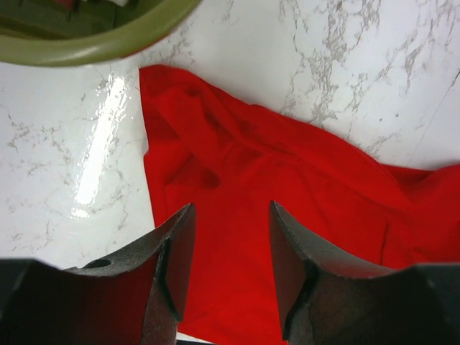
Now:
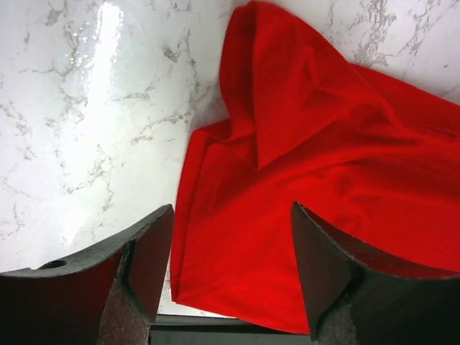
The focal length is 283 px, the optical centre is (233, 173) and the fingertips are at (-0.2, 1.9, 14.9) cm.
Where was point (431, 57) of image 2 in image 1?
[369, 114]
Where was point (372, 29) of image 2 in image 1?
[322, 94]
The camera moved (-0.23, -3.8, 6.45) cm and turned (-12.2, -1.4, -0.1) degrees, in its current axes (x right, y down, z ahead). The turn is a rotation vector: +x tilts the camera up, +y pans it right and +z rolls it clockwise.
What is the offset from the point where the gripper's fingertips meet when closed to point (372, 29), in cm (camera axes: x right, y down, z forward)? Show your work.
Same point in image 1: (322, 94)
Lens distortion: small
Without the rotation = (322, 94) rotated by (12.2, 1.4, 0.1) degrees = (338, 23)
Parallax in x = 338 − 372 = -34 px
Pixels from centre = 338 − 233 = 105 px
Depth = (focal length × move right − pixels from centre × move ahead) ÷ parallax = (283 × (-0.23) − 105 × 6.45) ÷ (-34) = (-65.09 − 677.25) ÷ (-34) = -742.34 ÷ (-34) = 21.8 cm
Right of the camera ≈ 10.9 cm
Down from the camera ≈ -11.3 cm
From the fingertips = (right, down, depth) − fingertips = (10.9, -11.3, 21.8) − (-0.2, 1.9, 14.9) = (11.1, -13.2, 6.9) cm
Between the fingers? no
